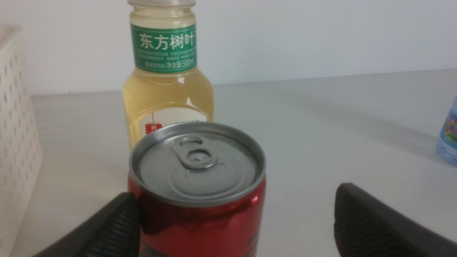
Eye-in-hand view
- Is the green label within 0.026 metres of the gripper's line of approach?
- No.
- Along the gripper's pointing direction, would the green label lie beyond a 0.066 metres advance?
- Yes.
- How far do you have to raise or lower the gripper, in its own frame, to point straight at the bottle near (x=167, y=88)?
- Up: 0.020 metres.
